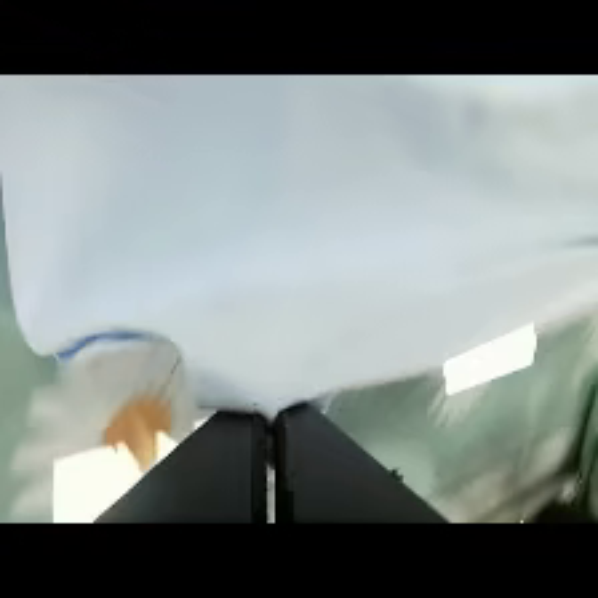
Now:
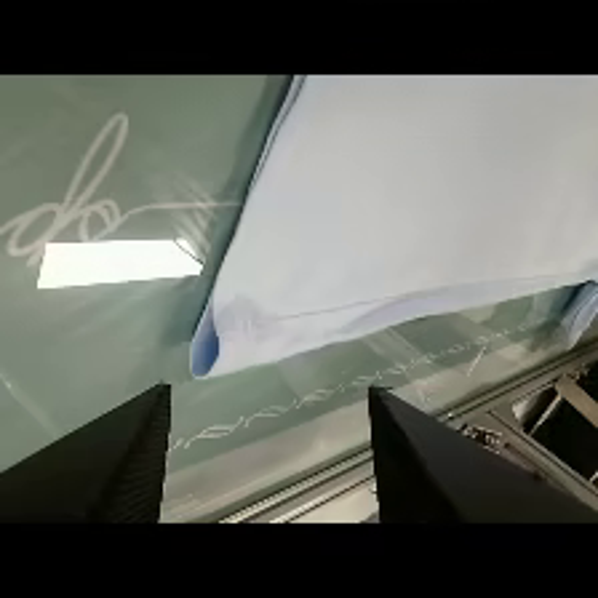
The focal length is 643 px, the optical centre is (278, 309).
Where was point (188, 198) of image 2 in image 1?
out of view
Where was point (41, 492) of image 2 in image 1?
on the gripper
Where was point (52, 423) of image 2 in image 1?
out of view
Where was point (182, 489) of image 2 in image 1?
out of view
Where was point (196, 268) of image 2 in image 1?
out of view
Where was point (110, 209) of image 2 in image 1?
out of view
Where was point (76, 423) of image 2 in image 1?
out of view
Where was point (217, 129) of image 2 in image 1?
out of view
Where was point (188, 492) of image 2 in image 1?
out of view
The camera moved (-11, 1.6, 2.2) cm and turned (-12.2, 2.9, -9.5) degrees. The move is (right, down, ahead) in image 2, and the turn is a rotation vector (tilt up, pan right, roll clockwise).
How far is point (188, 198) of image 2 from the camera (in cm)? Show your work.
Same point in image 1: out of view, so can't triangulate
Depth ~ 19.3 cm
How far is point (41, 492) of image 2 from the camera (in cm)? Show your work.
Same point in image 1: it moves with the camera, so can't triangulate
Depth ~ 7.3 cm
